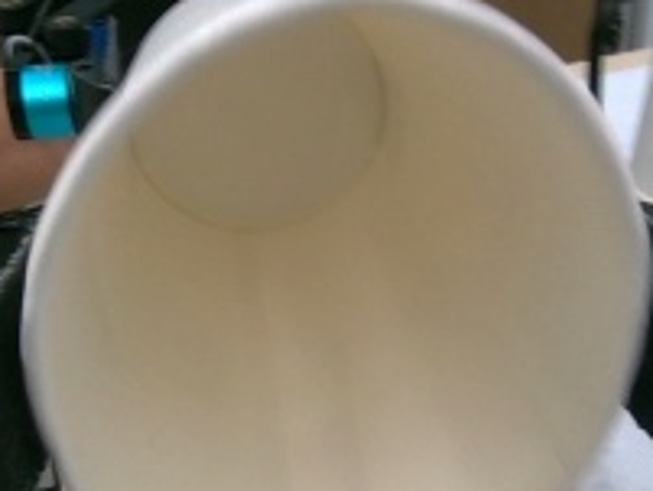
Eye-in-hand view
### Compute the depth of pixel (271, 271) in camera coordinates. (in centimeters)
14.7 centimeters.

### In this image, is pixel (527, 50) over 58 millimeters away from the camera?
Yep.

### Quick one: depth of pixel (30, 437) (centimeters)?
8.3 centimeters.

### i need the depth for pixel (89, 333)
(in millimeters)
89 millimeters.

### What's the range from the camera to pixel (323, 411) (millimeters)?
116 millimeters.

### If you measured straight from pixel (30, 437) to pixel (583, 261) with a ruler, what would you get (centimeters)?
7.3 centimeters.

